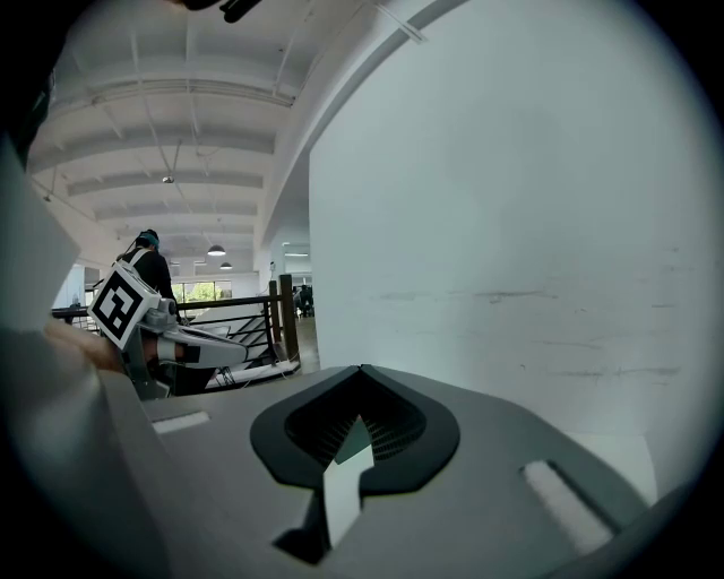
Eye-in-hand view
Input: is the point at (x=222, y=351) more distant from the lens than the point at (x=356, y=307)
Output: No.
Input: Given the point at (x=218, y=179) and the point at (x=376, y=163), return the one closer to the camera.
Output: The point at (x=376, y=163) is nearer the lens.
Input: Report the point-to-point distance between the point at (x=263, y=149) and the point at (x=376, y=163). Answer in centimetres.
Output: They're about 307.5 cm apart.
